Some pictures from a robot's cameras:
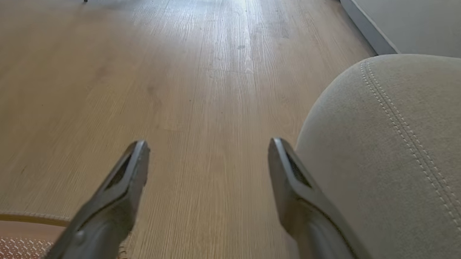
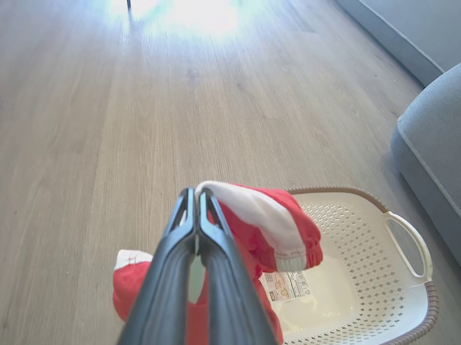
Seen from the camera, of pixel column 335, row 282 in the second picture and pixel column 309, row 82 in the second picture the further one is pixel column 309, row 82 in the second picture.
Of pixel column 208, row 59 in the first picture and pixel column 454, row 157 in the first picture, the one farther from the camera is pixel column 208, row 59 in the first picture.
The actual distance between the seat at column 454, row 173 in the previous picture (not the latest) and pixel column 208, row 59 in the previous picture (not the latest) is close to 31.7 inches.
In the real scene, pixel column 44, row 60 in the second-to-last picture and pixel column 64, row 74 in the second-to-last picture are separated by 4.2 inches, point to point.
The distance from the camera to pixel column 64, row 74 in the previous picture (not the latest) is 32.5 inches.
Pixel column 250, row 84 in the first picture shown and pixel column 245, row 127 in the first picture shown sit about 7.6 inches from each other.
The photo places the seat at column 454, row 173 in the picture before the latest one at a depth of 10.1 inches.
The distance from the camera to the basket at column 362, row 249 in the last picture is 18.6 inches.
